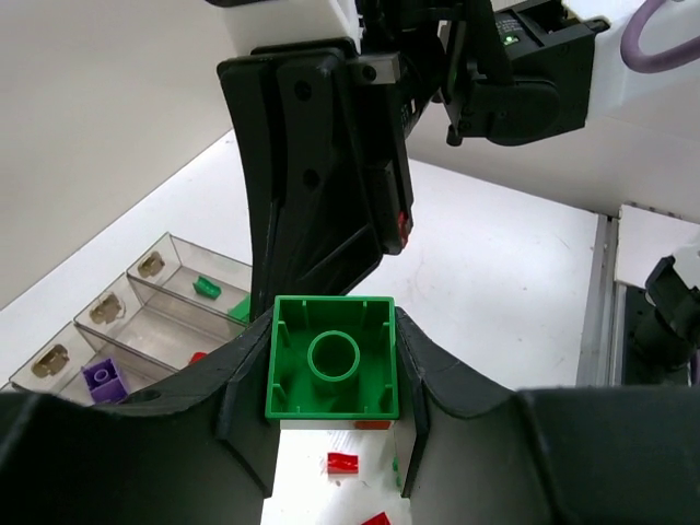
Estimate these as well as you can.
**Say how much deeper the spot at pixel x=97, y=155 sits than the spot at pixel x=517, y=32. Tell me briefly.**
Around 363 mm deeper.

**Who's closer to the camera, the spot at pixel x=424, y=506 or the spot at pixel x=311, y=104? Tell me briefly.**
The spot at pixel x=424, y=506, by the look of it.

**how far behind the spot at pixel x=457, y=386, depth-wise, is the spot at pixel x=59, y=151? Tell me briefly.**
Around 464 mm deeper.

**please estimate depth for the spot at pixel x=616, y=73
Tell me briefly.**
Maybe 230 mm.

